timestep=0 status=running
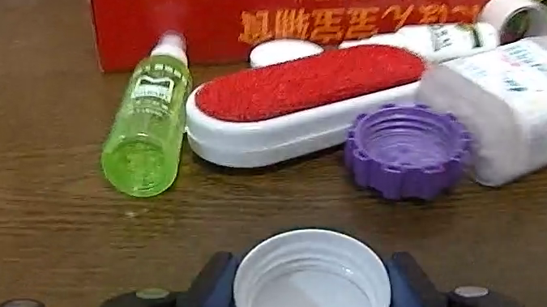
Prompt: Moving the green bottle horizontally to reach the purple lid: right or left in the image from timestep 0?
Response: right

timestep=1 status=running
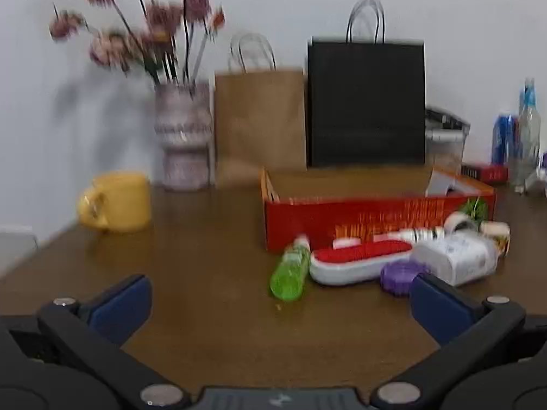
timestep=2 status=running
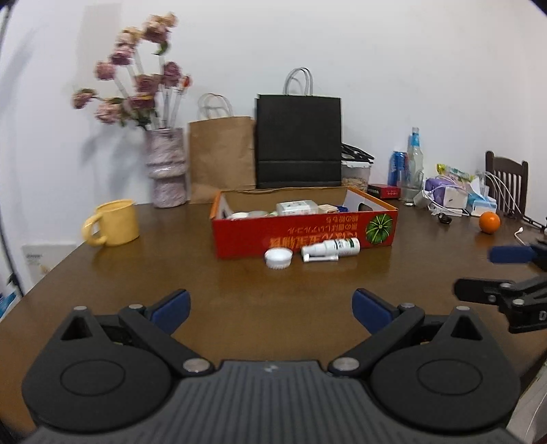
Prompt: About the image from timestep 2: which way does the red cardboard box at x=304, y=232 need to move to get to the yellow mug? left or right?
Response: left

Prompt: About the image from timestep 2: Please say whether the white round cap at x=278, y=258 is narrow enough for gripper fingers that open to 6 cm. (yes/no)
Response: Yes.

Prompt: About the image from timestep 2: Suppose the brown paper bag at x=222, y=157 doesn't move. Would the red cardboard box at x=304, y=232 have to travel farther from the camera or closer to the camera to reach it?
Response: farther

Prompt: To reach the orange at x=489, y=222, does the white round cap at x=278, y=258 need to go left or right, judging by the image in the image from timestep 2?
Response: right

